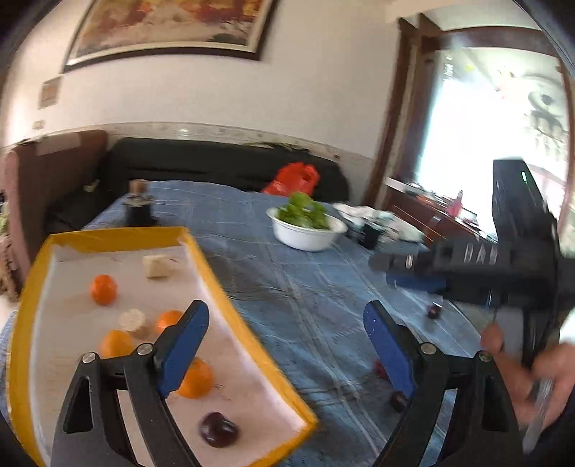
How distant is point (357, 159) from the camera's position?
71.72 inches

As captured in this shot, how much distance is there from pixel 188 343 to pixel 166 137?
1.758 m

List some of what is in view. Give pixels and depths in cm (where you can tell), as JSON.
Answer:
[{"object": "dark plum", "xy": [219, 429]}, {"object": "yellow-rimmed tray", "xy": [197, 263], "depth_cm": 27.3}, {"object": "dark bottle", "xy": [138, 208], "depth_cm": 32.9}]

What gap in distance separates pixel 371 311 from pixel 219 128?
1.712m

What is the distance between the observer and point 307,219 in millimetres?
426

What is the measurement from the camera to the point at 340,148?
1754 mm

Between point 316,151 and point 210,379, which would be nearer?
point 210,379

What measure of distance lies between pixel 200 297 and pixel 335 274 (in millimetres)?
223

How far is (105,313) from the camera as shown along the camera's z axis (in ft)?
0.561

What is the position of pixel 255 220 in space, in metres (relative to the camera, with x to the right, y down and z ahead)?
(-0.072, -0.049, 0.506)

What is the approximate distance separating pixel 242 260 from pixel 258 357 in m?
0.192

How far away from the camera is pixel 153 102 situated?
1.203m

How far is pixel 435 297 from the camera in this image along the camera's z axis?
35.9cm

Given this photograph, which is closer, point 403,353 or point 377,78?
point 403,353

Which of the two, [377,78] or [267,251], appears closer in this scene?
[267,251]

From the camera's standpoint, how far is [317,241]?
1.310 feet

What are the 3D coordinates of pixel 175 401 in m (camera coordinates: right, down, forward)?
(-0.090, 0.129, 0.128)

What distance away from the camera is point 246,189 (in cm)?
146.3
